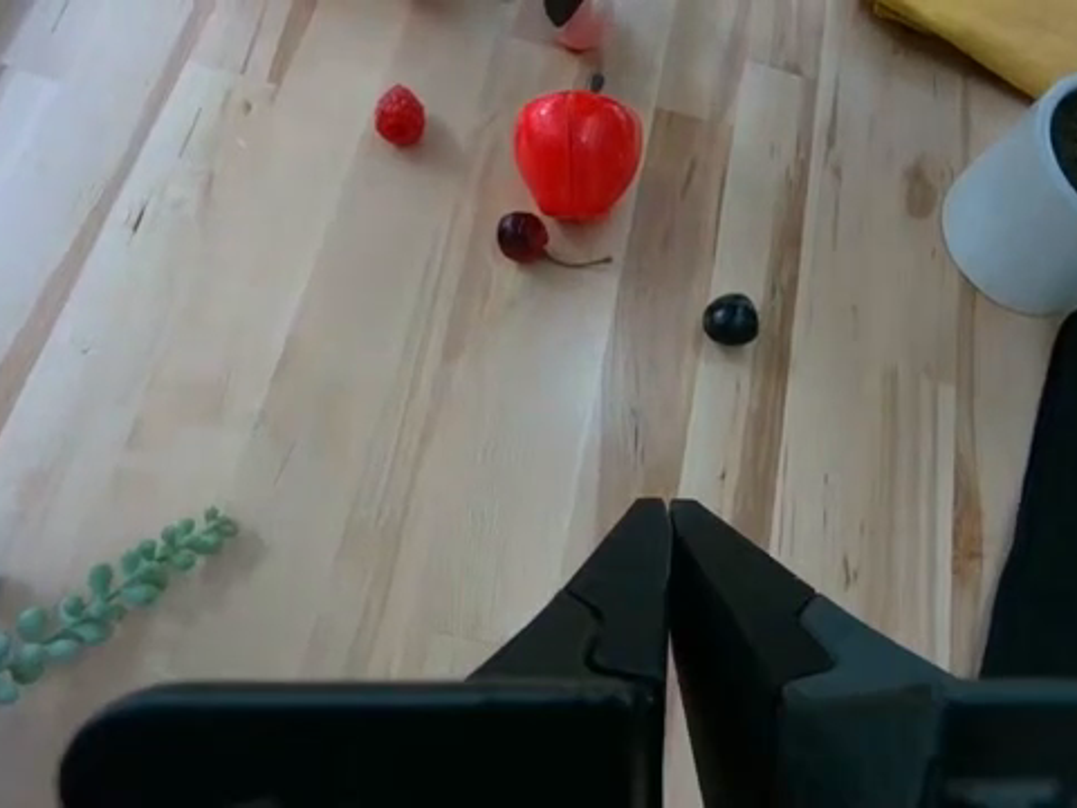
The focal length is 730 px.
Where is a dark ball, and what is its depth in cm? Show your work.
Pixel: (732, 319)
Endpoints: (703, 319), (759, 319)
Apparent size = 759 - 703 = 56 px
True size ~ 2.5 cm
Depth = focal length * true size / apparent size = 730 * 2.5 / 56 = 32.6 cm
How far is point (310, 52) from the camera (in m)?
0.354
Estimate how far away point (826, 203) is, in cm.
38.3
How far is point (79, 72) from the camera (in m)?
0.327
